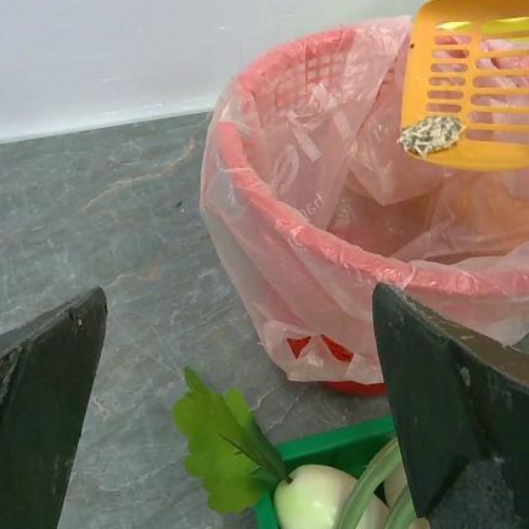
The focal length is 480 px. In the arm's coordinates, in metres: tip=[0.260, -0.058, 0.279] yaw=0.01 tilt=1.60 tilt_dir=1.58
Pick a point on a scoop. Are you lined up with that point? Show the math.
Scoop: at (493, 155)
Spot straight below the gripper: (248, 473)
Offset right in the picture ≈ 0.150 m
Offset up in the picture ≈ 0.144 m
Picture right, in the arm's axes = (cos(yaw), sin(yaw)) = (cos(0.01), sin(0.01)) = (1.000, 0.010)
Picture up, in the arm's axes = (-sin(yaw), cos(yaw)) = (-0.010, 1.000)
Move = offset right × picture right + offset up × picture up = 0.150 × (1.000, 0.010) + 0.144 × (-0.010, 1.000) = (0.149, 0.145) m
Goal = tip + move = (0.260, -0.058) + (0.149, 0.145) = (0.409, 0.087) m
Distance to move = √(0.149² + 0.145²) = 0.208 m
Lined up (within 0.02 m)? 0.208 ≥ 0.02, so no
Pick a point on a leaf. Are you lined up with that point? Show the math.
Leaf: at (225, 444)
Spot straight below the gripper: (248, 473)
Offset right in the picture ≈ -0.013 m
Offset up in the picture ≈ 0.011 m
Picture right, in the arm's axes = (cos(yaw), sin(yaw)) = (cos(0.01), sin(0.01)) = (1.000, 0.010)
Picture up, in the arm's axes = (-sin(yaw), cos(yaw)) = (-0.010, 1.000)
Move = offset right × picture right + offset up × picture up = -0.013 × (1.000, 0.010) + 0.011 × (-0.010, 1.000) = (-0.013, 0.011) m
Goal = tip + move = (0.260, -0.058) + (-0.013, 0.011) = (0.247, -0.047) m
Distance to move = √((-0.013)² + 0.011²) = 0.017 m
Lined up (within 0.02 m)? 0.017 < 0.02, so yes
